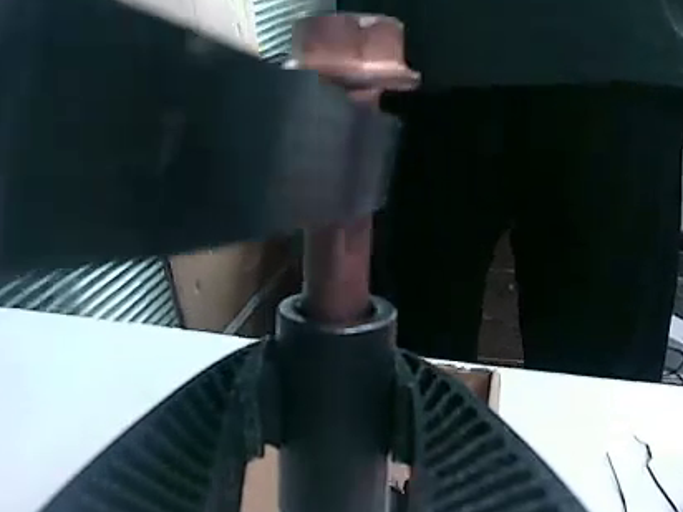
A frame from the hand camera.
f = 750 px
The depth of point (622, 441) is 17.0 in.
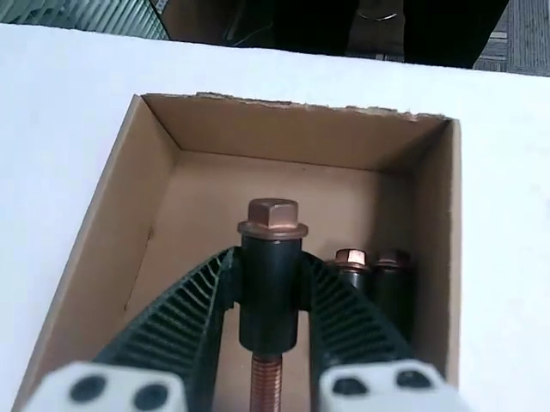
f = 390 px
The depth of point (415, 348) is 6.1 in.
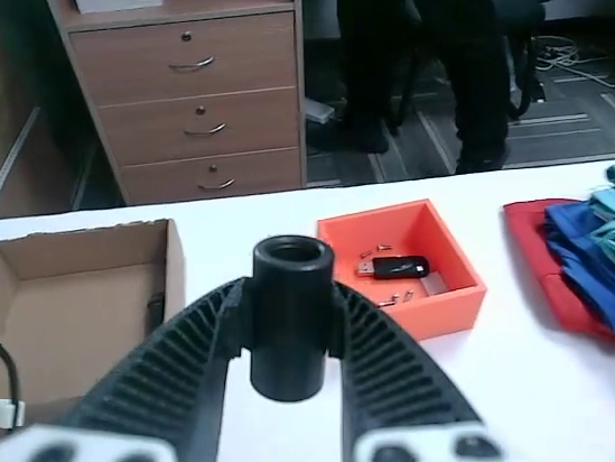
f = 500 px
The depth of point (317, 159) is 60.6 in.
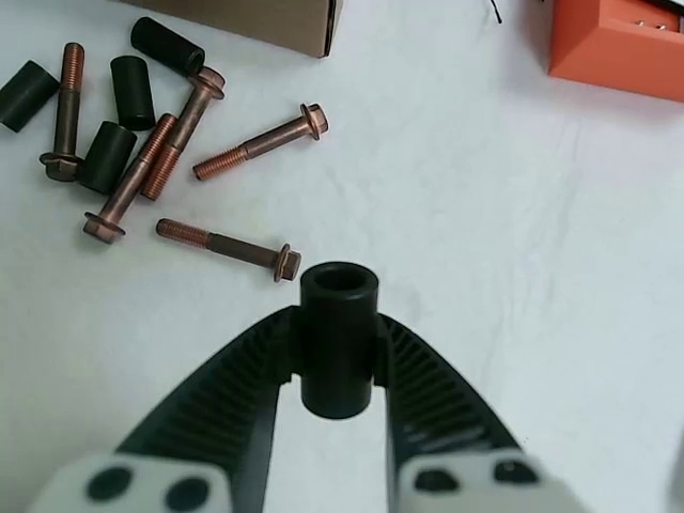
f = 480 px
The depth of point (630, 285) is 10.7 in.
